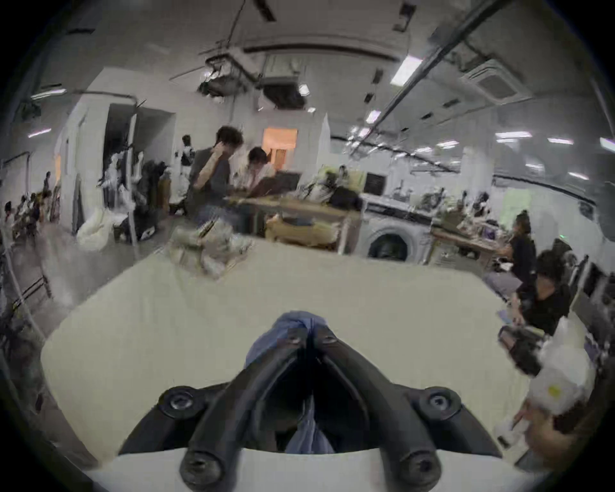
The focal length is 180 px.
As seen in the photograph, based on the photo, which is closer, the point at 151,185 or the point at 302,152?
the point at 151,185

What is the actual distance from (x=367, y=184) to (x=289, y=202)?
6.56 m

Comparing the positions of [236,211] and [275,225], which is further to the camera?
[275,225]

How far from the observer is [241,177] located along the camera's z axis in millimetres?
1691

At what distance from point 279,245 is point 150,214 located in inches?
90.28

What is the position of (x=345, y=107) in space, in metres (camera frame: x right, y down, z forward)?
(1.557, -5.770, 6.017)

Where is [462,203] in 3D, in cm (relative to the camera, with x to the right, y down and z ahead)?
(427.8, -120.6, 378.9)

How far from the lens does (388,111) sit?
15.571 feet

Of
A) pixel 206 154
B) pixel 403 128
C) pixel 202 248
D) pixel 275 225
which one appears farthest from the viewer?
pixel 403 128

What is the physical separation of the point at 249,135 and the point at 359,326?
20.602 feet

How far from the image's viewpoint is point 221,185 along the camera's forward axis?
55.11 inches

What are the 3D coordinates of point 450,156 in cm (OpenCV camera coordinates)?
(608.4, -384.1, 556.9)

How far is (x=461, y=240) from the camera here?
1182 millimetres

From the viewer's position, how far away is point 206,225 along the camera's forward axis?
68.9cm

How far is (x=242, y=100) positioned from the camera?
14.020ft

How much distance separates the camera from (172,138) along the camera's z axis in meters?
3.05

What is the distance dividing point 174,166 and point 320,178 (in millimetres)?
4470

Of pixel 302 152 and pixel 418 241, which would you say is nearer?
pixel 418 241

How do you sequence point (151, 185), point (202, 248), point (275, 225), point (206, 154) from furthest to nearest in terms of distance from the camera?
point (151, 185) → point (275, 225) → point (206, 154) → point (202, 248)

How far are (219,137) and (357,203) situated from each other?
1.27 metres

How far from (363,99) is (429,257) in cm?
756.4

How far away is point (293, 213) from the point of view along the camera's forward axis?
1.40 m

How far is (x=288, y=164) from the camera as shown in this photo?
5.69 m
